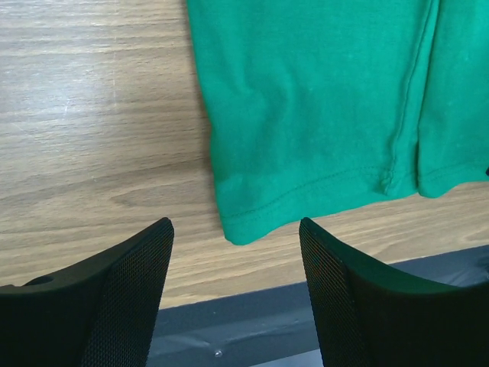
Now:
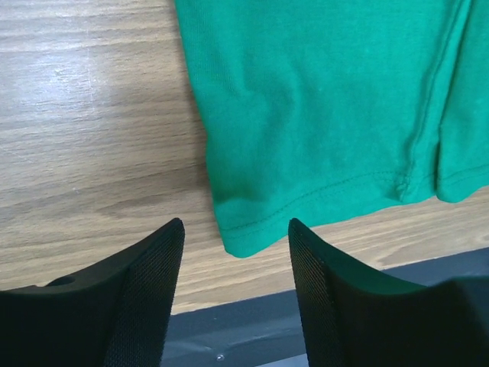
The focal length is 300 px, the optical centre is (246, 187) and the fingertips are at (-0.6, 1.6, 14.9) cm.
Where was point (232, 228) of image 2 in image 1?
[232, 215]
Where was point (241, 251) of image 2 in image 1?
[240, 239]
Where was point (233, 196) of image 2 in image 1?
[233, 185]
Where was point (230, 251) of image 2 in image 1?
[230, 239]
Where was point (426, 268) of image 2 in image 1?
[415, 267]
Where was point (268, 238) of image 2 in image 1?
[265, 226]
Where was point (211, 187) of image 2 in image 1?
[214, 179]
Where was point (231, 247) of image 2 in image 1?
[231, 234]
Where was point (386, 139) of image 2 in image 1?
[371, 136]
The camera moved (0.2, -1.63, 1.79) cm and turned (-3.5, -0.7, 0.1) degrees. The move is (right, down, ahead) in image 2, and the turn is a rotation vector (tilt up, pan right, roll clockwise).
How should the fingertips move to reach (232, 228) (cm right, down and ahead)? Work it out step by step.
Same point in image 1: (232, 215)
Lens distortion: small
With the camera's turn undone = (232, 215) rotated by (3.5, 0.7, -0.1) degrees = (236, 197)
Shift in y = 197 - 228 = -31 px
Pixels from centre = 197 - 187 = 10 px
Depth = (focal length * move down - pixels from centre * move ahead) / shift = (300 * (-1.63) - 10 * 1.79) / (-31) = (-489 - 17.9) / (-31) = -506.9 / (-31) = 16.4 cm
Right of the camera = (x - centre x) * depth / focal length = (232 - 246) * 16.4 / 300 = -0.8 cm
Down from the camera = (y - centre y) * depth / focal length = (228 - 187) * 16.4 / 300 = 2.2 cm
From the fingertips = (right, down, depth) - fingertips = (-0.8, 2.2, 16.4) - (-0.6, 1.6, 14.9) = (-0.2, 0.6, 1.5) cm
Would closing now pinch that exact spot? maybe
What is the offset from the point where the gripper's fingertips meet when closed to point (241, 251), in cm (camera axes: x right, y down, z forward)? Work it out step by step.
Same point in image 1: (240, 239)
Lens distortion: small
With the camera's turn undone = (240, 239) rotated by (3.5, 0.7, -0.1) degrees = (244, 220)
Shift in y = 220 - 251 = -31 px
Pixels from centre = 220 - 187 = 33 px
Depth = (focal length * move down - pixels from centre * move ahead) / shift = (300 * (-1.63) - 33 * 1.79) / (-31) = (-489 - 59.07) / (-31) = -548.07 / (-31) = 17.7 cm
Right of the camera = (x - centre x) * depth / focal length = (241 - 246) * 17.7 / 300 = -0.3 cm
Down from the camera = (y - centre y) * depth / focal length = (251 - 187) * 17.7 / 300 = 3.8 cm
From the fingertips = (right, down, depth) - fingertips = (-0.3, 3.8, 17.7) - (-0.6, 1.6, 14.9) = (0.3, 2.2, 2.8) cm
Would closing now pinch that exact spot? no
